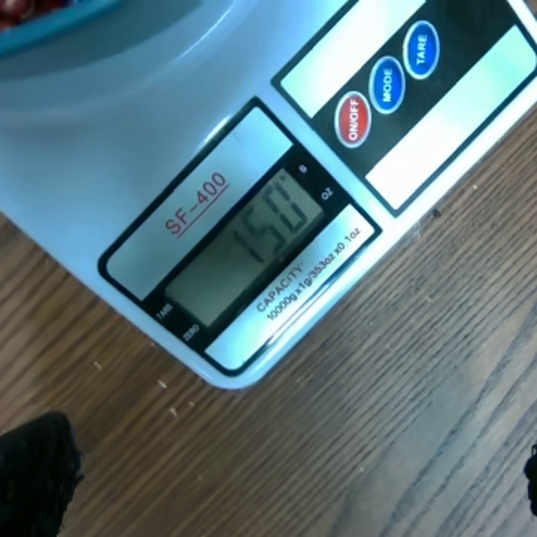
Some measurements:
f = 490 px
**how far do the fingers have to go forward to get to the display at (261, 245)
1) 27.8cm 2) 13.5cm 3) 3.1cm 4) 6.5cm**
4

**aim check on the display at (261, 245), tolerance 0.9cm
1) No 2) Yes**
1

